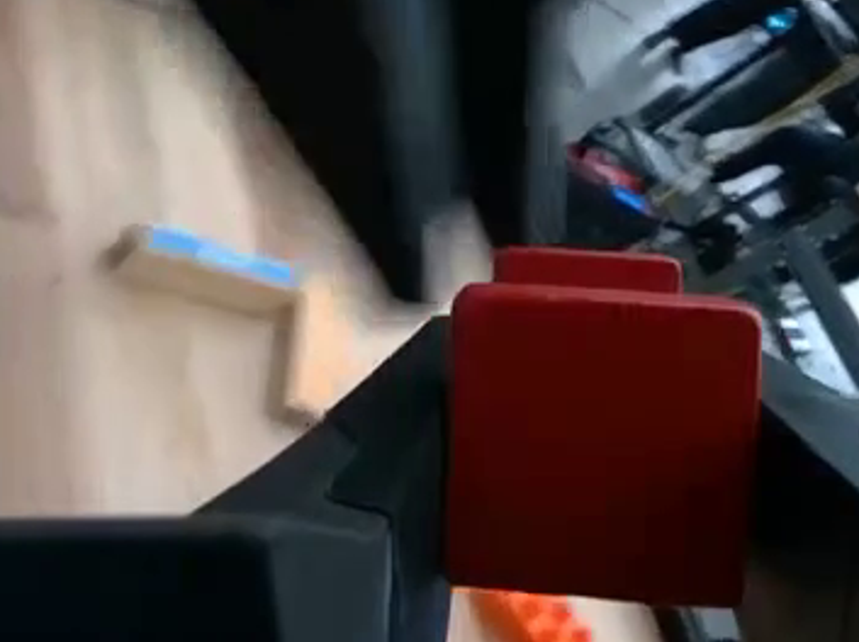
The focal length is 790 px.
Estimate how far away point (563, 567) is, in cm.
8.1
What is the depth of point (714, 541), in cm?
8.0
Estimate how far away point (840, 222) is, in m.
3.316
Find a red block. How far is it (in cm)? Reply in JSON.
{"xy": [599, 434], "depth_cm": 8.0}
